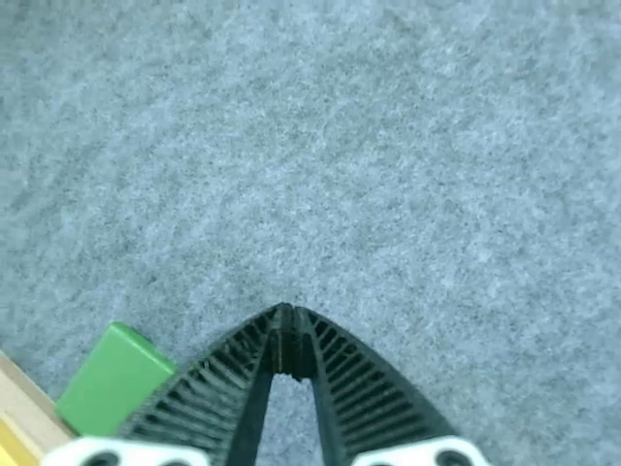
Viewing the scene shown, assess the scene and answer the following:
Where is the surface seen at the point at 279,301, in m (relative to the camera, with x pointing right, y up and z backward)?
(-0.014, -0.024, -0.151)

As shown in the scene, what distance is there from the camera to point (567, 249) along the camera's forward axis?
0.14 metres

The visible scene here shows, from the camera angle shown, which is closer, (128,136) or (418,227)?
(418,227)

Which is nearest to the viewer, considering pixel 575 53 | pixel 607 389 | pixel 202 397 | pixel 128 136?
pixel 202 397

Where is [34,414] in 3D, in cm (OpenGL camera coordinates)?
(-10.1, -6.4, -15.4)

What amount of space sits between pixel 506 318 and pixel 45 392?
165mm

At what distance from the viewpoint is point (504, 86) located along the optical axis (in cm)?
15.6

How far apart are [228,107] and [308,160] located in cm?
4.2

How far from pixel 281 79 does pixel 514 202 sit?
99 mm

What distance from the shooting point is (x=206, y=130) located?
0.18 m

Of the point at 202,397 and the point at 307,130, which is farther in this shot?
the point at 307,130

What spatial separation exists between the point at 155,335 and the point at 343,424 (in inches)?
3.81

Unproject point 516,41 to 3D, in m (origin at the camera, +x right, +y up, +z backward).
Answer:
(0.071, 0.070, -0.159)

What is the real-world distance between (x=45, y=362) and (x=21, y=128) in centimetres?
10.5

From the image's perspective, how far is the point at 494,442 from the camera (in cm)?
12.9

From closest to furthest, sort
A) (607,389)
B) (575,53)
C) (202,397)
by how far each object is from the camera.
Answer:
(202,397) < (607,389) < (575,53)

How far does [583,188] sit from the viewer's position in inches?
5.62

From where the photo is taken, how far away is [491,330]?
0.14m

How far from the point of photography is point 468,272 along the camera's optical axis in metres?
0.14

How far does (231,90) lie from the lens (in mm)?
178

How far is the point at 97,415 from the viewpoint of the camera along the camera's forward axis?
14.6 centimetres

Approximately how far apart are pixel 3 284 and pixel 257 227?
11.0 cm

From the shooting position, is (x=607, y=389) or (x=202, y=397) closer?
(x=202, y=397)
